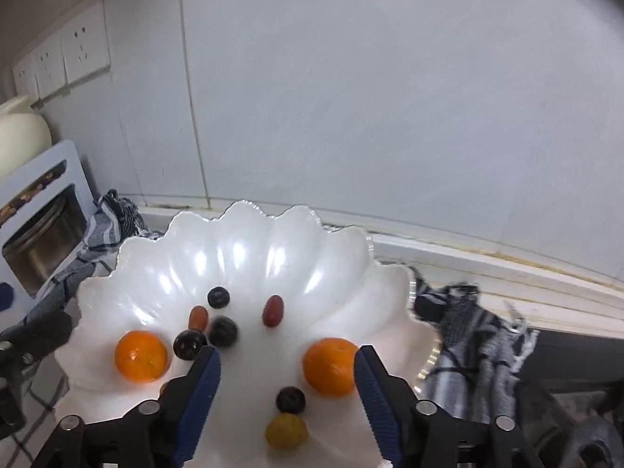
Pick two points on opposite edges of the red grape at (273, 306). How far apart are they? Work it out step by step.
Physical span: about 2.9 cm
Opposite edges: (273, 295), (273, 327)
Span in pixels = 327 - 295 = 32 px
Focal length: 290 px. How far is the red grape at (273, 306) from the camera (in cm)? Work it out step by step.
Depth = focal length * physical span / span in pixels = 290 * 2.9 / 32 = 26.3 cm
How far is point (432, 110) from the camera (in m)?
0.193
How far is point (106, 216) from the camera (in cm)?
32.1
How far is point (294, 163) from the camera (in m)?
0.267
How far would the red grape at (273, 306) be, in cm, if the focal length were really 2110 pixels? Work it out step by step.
Depth = focal length * physical span / span in pixels = 2110 * 2.9 / 32 = 191.2 cm
